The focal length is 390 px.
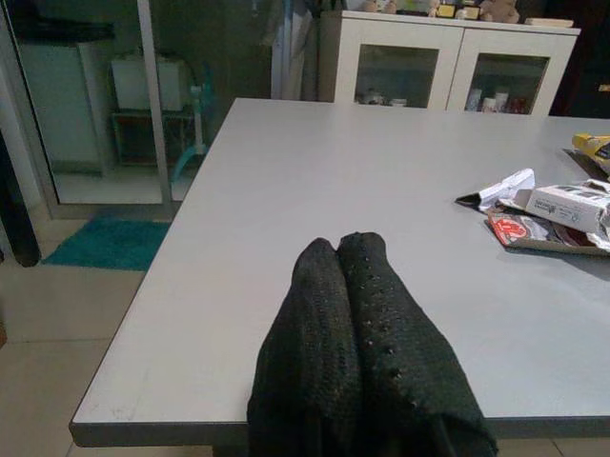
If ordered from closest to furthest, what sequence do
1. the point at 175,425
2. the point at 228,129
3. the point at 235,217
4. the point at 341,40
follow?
the point at 175,425 → the point at 235,217 → the point at 228,129 → the point at 341,40

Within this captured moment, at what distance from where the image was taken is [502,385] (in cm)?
19.8

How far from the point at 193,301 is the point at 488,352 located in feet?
0.58

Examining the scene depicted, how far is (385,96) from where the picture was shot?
125.3 centimetres

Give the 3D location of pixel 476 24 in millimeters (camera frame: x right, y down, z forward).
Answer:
(504, -599, 1138)

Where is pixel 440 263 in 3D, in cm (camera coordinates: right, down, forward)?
(10.2, 2.8, 29.3)

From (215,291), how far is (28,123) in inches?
67.27

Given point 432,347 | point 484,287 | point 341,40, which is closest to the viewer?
point 432,347

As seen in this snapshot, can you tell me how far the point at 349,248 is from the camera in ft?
0.29

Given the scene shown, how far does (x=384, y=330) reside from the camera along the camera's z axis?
62mm

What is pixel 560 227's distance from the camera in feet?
1.11

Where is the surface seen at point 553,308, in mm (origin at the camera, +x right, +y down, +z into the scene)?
(164, 55, 254)

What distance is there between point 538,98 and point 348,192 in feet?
3.96

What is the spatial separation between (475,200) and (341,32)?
2.933 ft

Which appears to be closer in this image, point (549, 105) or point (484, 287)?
point (484, 287)

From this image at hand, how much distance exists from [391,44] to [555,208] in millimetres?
957

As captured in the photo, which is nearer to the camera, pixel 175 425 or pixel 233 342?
pixel 175 425

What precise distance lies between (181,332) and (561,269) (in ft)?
0.92

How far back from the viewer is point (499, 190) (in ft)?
1.26

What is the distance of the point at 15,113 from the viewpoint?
4.905 ft

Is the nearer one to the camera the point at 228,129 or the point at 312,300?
the point at 312,300

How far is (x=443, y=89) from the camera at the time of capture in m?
1.23

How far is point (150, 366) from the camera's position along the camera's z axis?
194mm
